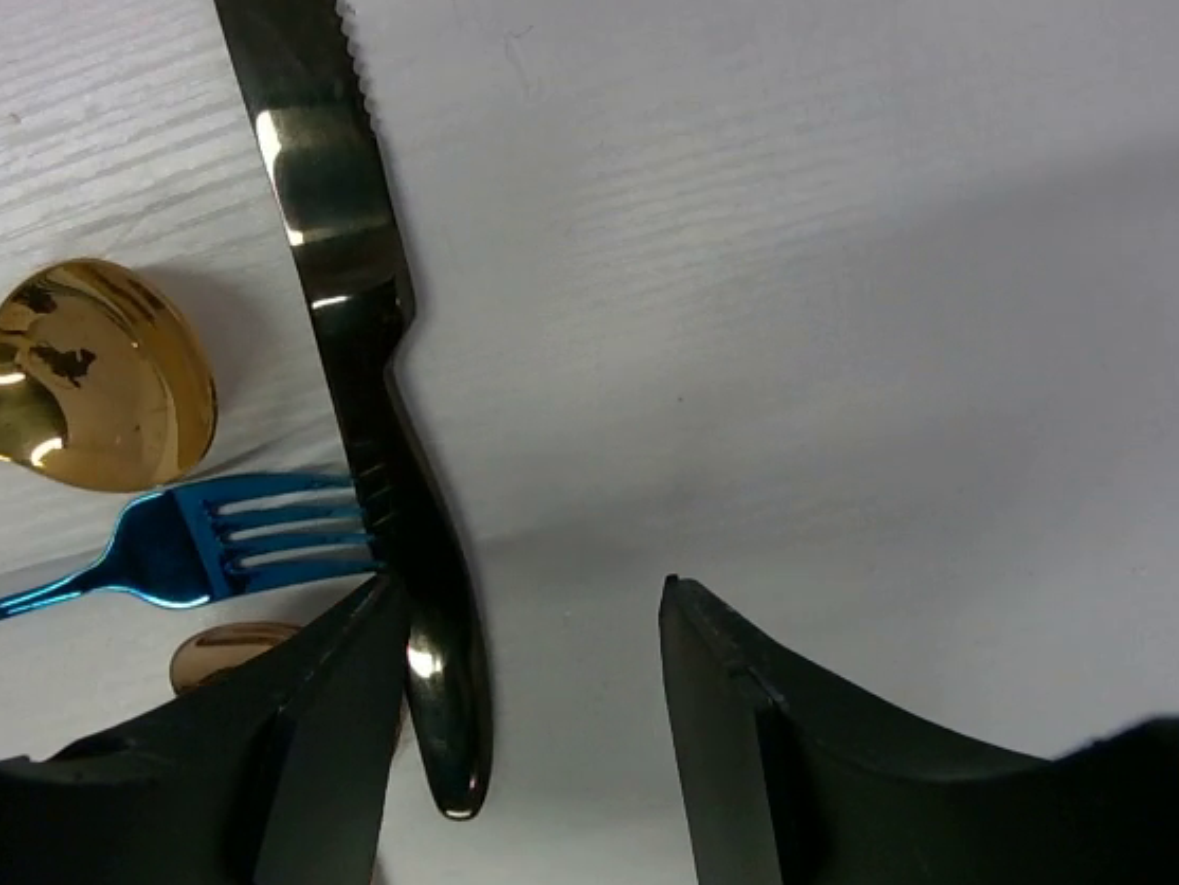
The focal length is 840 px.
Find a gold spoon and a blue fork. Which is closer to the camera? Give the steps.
Gold spoon: pixel (94, 377), depth ~ 13.1 cm
Blue fork: pixel (178, 547), depth ~ 15.5 cm
Compare the depths: 13.1 < 15.5
Closer to the camera: gold spoon
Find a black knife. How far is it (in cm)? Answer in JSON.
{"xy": [352, 335], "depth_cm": 14.5}
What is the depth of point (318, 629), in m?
0.114
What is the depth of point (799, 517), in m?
0.160
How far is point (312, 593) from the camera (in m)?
0.162
